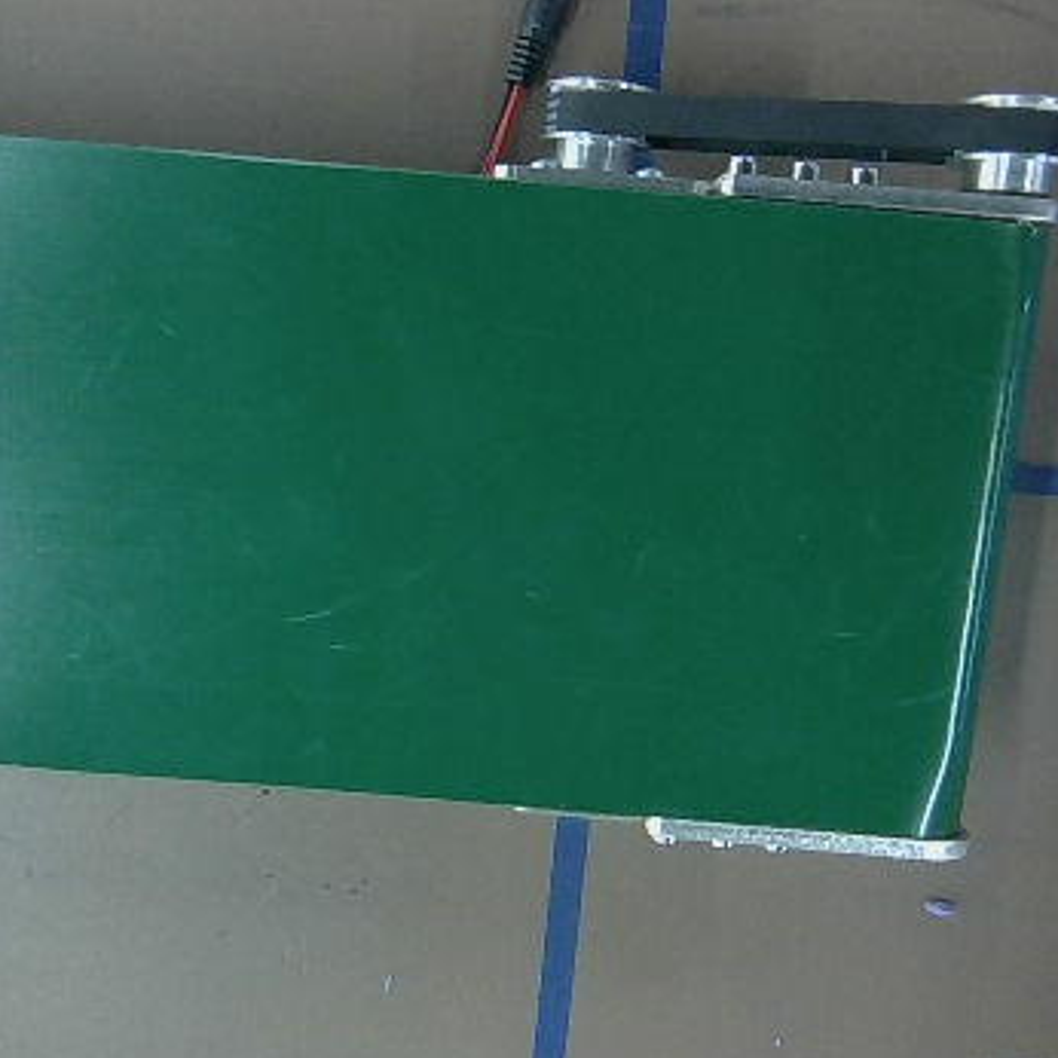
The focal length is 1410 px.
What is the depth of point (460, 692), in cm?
35.1
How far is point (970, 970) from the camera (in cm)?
43.4
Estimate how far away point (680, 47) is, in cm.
38.7
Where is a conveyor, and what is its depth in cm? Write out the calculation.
Position in the image: (212, 496)
Edge pixels: (230, 781), (260, 161)
Size in pixels = sqrt((260 - 230)**2 + (781 - 161)**2) = 621 px
Physical size ~ 15.0 cm
Depth = focal length * physical size / size in pixels = 1410 * 15.0 / 621 = 34.1 cm
